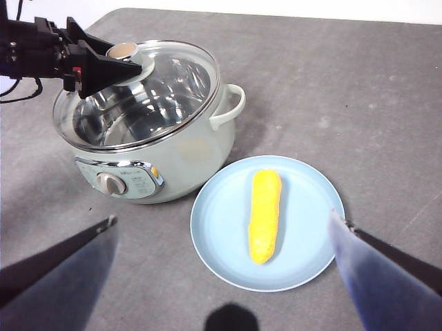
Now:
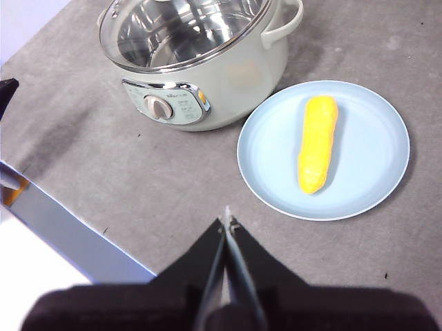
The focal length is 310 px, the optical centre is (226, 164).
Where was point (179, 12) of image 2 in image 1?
[133, 92]
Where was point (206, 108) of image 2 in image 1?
[159, 183]
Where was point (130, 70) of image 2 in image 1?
[83, 150]
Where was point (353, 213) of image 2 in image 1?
[301, 282]
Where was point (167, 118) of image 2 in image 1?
[120, 193]
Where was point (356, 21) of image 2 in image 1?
[292, 103]
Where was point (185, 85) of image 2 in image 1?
[139, 163]
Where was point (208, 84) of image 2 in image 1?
[162, 161]
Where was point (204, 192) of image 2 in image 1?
[157, 266]
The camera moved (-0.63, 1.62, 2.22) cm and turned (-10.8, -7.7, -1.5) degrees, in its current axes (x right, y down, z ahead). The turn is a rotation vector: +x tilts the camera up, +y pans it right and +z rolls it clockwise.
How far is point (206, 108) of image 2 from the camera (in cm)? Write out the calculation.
In image 1: (159, 183)
Lens distortion: small
Corrected for the turn = (159, 183) rotated by (10.8, 7.7, 1.5) degrees = (202, 123)
Disparity in y = 123 − 108 = 15 px
Pixels from centre = 123 − 164 = -41 px
Depth = (focal length × move down − pixels from centre × move ahead) ÷ disparity = (310 × 1.62 − (-41) × 2.22) ÷ 15 = (502.2 − (-91.02)) ÷ 15 = 593.22 ÷ 15 = 39.5 cm
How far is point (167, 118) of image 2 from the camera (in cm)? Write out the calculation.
In image 1: (120, 193)
Lens distortion: small
Corrected for the turn = (120, 193) rotated by (10.8, 7.7, 1.5) degrees = (165, 132)
Disparity in y = 132 − 118 = 14 px
Pixels from centre = 132 − 164 = -32 px
Depth = (focal length × move down − pixels from centre × move ahead) ÷ disparity = (310 × 1.62 − (-32) × 2.22) ÷ 14 = (502.2 − (-71.04)) ÷ 14 = 573.24 ÷ 14 = 40.9 cm
